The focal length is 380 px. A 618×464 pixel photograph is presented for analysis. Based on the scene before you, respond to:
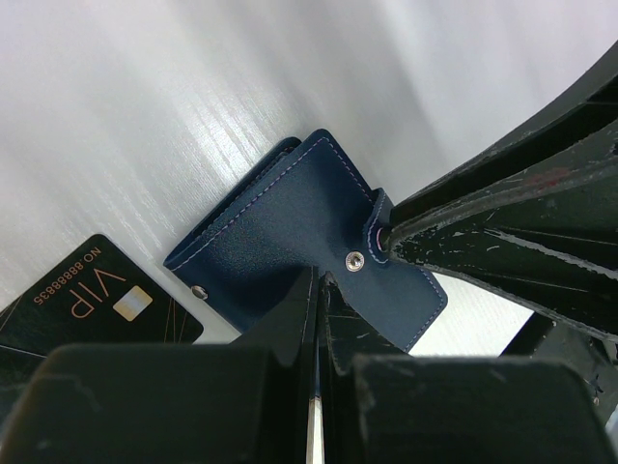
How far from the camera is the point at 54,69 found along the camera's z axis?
0.389ft

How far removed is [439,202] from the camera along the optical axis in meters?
0.141

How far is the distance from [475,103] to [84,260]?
0.662 ft

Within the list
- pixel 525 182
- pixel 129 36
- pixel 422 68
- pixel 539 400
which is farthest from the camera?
pixel 422 68

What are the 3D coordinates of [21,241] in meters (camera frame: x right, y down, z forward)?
(-0.093, 0.003, 0.118)

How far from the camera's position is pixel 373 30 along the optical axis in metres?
0.172

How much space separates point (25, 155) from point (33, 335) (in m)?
0.058

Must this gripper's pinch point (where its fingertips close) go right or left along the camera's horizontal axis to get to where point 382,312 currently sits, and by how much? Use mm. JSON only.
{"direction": "right", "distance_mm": 30}

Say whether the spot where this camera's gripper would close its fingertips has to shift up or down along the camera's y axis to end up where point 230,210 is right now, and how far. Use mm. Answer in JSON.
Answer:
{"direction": "up", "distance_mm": 27}

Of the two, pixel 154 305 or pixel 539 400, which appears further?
pixel 154 305

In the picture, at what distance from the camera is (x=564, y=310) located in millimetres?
122

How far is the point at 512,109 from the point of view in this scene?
0.221 metres

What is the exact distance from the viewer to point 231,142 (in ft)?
0.480

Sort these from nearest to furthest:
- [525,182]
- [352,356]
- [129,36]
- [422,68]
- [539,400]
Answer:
1. [539,400]
2. [352,356]
3. [525,182]
4. [129,36]
5. [422,68]

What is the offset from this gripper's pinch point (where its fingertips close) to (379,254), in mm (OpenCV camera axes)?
(26, -10, 8)

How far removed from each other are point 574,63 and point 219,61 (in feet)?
0.776

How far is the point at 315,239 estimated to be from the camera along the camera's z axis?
0.153m

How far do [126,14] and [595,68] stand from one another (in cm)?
15.3

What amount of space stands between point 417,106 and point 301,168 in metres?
0.079

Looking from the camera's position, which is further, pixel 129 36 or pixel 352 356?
pixel 129 36

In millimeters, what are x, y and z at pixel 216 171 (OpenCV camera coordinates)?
(-37, -23, 145)

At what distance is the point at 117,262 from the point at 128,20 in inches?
3.25

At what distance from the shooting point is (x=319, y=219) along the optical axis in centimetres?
15.3

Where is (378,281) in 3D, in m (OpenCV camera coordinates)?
(0.028, 0.022, 0.167)

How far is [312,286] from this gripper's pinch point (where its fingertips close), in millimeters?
27

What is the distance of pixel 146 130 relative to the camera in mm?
132
